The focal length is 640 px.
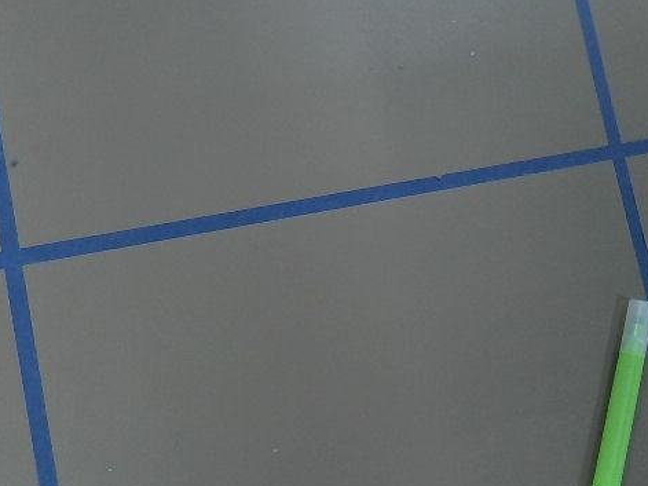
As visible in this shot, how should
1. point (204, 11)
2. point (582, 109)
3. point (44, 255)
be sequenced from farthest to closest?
point (582, 109) > point (204, 11) > point (44, 255)

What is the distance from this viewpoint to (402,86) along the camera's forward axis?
0.429 metres

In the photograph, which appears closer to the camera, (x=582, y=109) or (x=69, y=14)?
(x=69, y=14)

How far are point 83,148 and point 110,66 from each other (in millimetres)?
54

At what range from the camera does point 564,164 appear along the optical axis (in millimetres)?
451

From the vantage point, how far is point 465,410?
1.379 ft

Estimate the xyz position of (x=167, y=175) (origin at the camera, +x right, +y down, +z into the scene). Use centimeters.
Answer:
(-9.7, -4.2, 39.0)

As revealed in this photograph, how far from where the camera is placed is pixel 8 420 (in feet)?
1.178

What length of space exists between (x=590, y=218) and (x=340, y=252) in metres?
0.179

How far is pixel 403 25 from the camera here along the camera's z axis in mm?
433

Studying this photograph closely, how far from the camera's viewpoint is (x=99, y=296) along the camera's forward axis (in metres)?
0.376

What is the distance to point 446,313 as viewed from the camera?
42.3 centimetres

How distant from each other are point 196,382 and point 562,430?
0.795 feet

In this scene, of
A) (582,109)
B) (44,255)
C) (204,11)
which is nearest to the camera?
(44,255)

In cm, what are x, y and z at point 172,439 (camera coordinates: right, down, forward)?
(-9.0, 11.8, 37.8)

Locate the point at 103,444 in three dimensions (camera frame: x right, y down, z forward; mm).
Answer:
(-129, 118, 370)

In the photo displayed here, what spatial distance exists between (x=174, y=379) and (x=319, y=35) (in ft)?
0.785

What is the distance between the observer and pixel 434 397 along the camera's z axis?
417mm

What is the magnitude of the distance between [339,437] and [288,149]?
18.4cm

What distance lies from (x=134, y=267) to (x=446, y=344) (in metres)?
0.205

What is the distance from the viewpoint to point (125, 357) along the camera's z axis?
0.376 metres

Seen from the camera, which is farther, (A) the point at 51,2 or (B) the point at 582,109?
(B) the point at 582,109

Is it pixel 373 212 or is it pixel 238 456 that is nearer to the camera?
pixel 238 456
